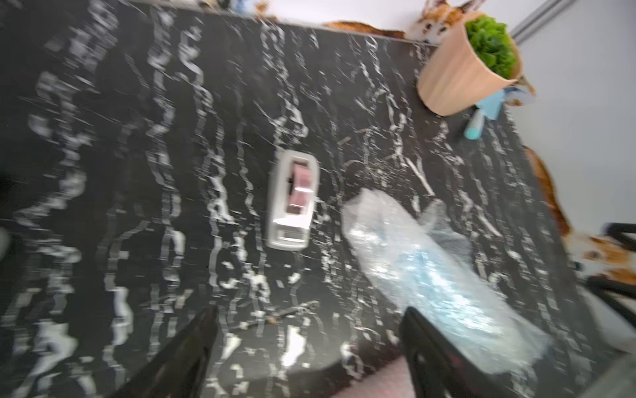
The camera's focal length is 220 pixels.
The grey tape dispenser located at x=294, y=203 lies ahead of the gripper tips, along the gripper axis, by 17.8 centimetres.
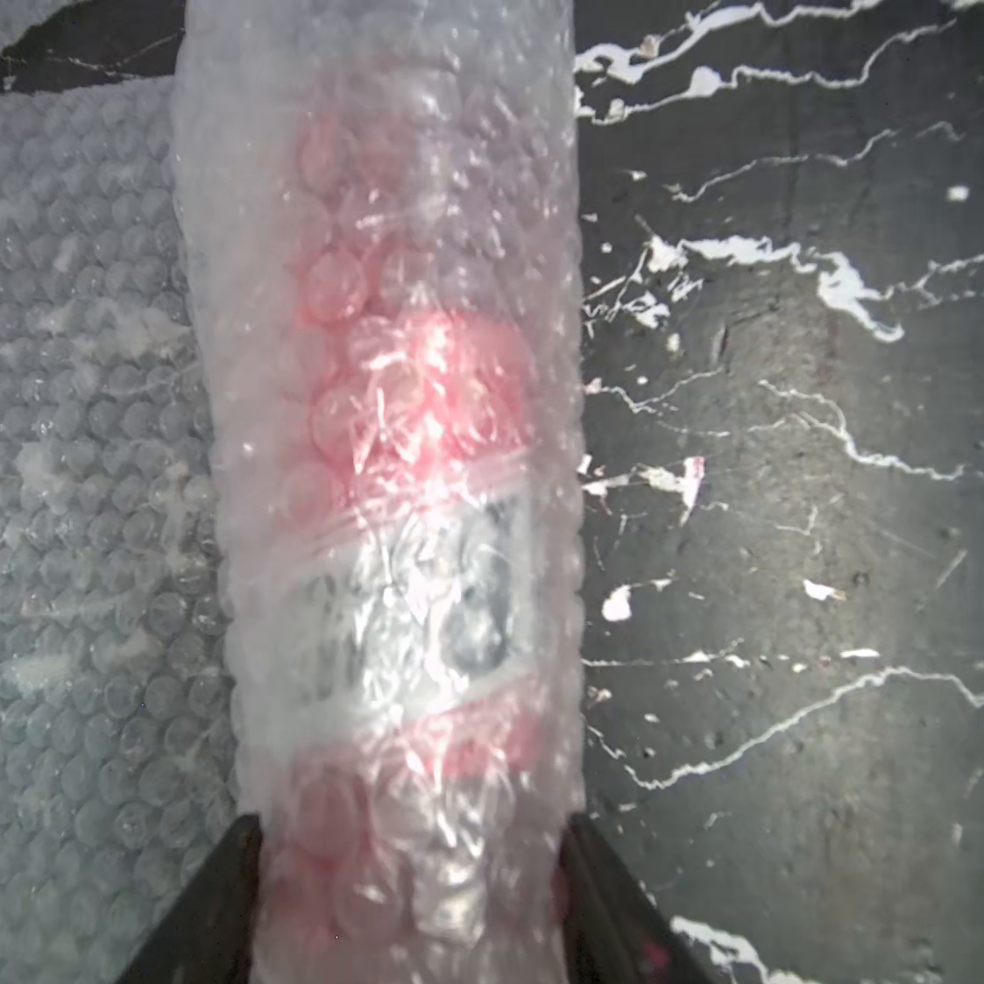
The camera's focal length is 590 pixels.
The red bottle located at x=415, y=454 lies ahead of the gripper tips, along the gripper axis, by 1.6 centimetres.
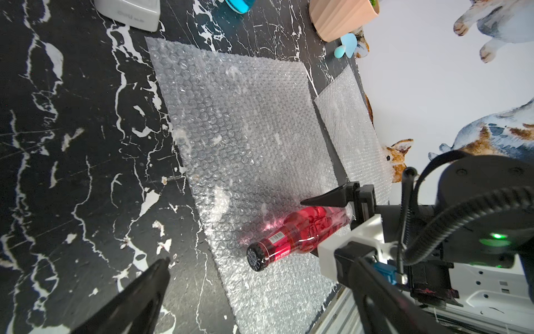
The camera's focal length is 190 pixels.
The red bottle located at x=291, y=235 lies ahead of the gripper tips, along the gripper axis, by 10.0 centimetres.
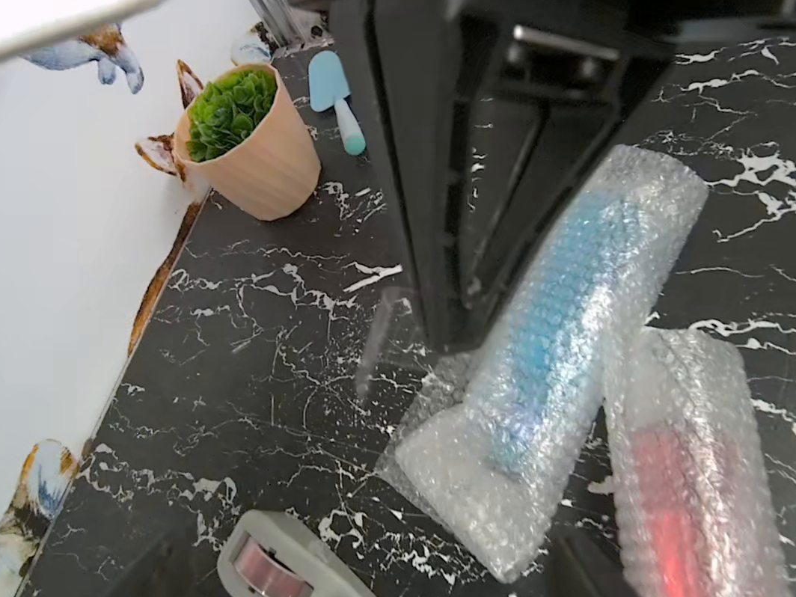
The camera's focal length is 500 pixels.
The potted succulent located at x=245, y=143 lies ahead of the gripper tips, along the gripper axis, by 42.4 centimetres.
